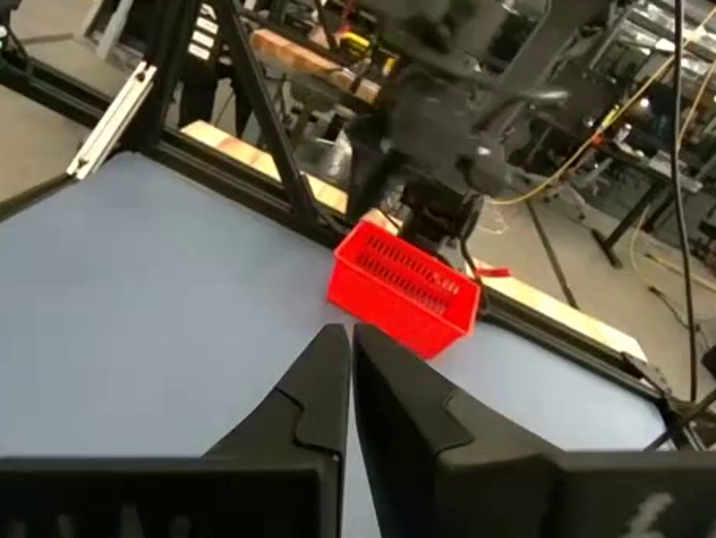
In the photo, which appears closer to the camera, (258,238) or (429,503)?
(429,503)

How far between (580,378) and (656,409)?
0.350 ft

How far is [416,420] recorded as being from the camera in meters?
0.067

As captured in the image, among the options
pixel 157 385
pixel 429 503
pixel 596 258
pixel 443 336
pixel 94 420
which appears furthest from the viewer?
pixel 596 258

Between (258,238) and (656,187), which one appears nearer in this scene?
(258,238)

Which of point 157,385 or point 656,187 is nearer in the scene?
point 157,385

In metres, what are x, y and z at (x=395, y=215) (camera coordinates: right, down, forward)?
(0.046, -0.067, 0.663)

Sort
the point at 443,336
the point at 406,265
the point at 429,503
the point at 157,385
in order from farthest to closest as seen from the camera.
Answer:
the point at 406,265
the point at 443,336
the point at 157,385
the point at 429,503

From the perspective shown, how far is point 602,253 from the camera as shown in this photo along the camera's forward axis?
371.3 cm

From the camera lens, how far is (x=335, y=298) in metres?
0.526

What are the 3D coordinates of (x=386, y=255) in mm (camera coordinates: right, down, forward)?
(31, -15, 593)

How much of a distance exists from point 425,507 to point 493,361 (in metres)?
0.535

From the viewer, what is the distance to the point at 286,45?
4.955 ft

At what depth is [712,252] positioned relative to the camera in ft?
13.826

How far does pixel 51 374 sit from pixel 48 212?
0.599 ft

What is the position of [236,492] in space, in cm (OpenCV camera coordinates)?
(-0.8, 1.5, 3.5)

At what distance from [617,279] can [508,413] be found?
3.288 metres

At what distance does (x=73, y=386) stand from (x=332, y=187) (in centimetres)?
48.1

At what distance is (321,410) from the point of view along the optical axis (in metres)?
0.069

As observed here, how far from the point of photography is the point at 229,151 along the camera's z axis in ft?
2.268

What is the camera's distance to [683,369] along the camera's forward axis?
2816mm

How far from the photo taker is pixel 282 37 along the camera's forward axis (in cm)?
153.6

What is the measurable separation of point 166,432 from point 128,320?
10.3 cm
